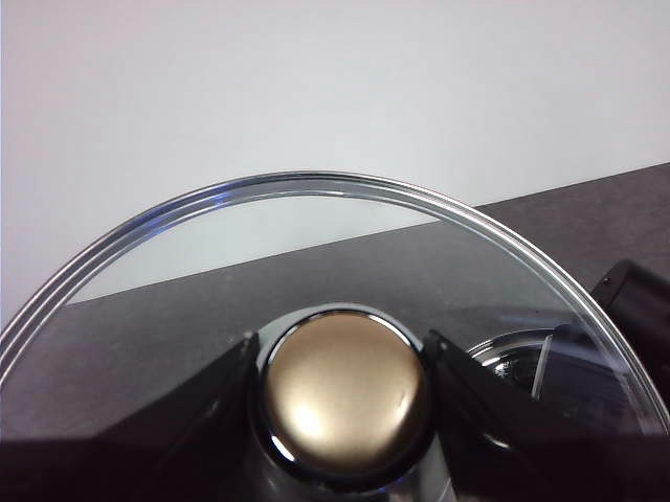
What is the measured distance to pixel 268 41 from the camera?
27.24 inches

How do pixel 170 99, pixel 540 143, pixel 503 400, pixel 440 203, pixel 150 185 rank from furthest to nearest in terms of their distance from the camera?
pixel 540 143 > pixel 150 185 > pixel 170 99 > pixel 440 203 > pixel 503 400

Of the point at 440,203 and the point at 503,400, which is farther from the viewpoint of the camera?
the point at 440,203

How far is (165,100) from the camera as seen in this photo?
2.338ft

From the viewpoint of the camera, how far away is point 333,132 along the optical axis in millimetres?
774

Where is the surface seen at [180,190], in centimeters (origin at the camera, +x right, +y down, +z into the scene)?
(-26.8, -10.1, 78.6)

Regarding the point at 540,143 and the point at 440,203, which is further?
the point at 540,143

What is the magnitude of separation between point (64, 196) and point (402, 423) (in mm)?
808

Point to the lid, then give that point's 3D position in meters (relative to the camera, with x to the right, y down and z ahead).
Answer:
[314, 220], at (-0.051, -0.057, 0.860)

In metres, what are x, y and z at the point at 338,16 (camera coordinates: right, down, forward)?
(-0.006, -0.340, 0.687)

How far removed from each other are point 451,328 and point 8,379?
22.16 inches

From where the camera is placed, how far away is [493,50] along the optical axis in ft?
2.437

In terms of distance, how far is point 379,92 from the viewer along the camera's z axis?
75.2cm

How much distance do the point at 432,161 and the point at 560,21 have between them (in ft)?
0.924

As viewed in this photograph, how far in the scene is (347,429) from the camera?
103 millimetres

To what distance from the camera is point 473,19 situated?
2.340 ft

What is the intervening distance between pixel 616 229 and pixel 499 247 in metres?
0.691

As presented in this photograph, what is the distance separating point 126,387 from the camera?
2.204ft
